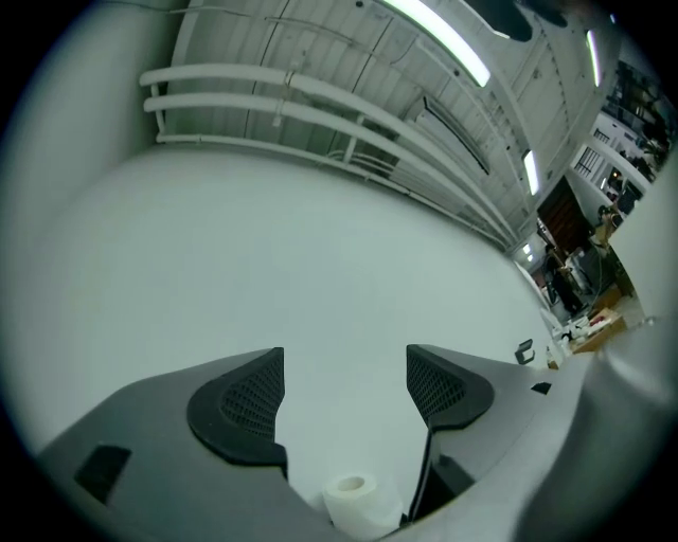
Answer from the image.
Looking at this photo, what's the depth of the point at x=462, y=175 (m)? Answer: I'd estimate 1.078m.
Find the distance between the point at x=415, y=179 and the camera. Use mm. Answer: The camera is 1142mm from the point at x=415, y=179.
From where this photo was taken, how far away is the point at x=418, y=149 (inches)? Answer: Close to 37.2in.
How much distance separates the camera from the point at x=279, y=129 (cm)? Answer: The camera is 90.0cm from the point at x=279, y=129.
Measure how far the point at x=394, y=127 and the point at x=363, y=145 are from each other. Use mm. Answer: The distance is about 343mm.
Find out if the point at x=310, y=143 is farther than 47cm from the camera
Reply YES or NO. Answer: YES
